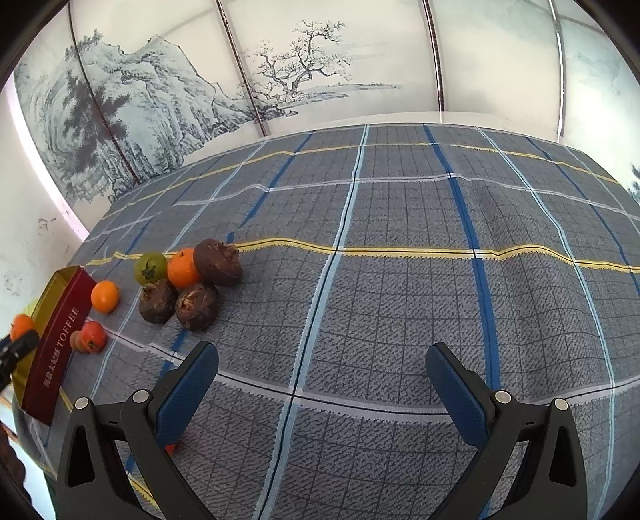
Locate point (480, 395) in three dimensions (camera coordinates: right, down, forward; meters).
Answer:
(0.053, 0.041, 0.061)

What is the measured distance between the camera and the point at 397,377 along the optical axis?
11.4 centimetres

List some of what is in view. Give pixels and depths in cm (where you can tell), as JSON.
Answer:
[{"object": "dark fruits", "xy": [197, 306], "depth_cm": 15.3}, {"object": "held orange", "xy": [20, 325]}]

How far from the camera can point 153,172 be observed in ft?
2.106

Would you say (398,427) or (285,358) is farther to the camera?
(285,358)

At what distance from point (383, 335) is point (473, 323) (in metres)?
0.055

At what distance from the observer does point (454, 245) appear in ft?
0.528

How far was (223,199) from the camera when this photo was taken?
29.9 cm

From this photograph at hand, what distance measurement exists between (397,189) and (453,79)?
0.531 m

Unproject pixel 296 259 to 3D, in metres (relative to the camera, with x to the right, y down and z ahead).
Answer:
(-0.019, -0.008, 0.187)

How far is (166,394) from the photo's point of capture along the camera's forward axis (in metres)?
0.062

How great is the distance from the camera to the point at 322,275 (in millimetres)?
171

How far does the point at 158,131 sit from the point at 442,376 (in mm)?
856

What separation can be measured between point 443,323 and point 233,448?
13.8cm

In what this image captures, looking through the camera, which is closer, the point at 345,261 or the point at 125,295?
the point at 345,261

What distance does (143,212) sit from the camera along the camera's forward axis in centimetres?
39.1

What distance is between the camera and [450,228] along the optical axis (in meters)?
0.173

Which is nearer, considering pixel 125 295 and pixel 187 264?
pixel 187 264
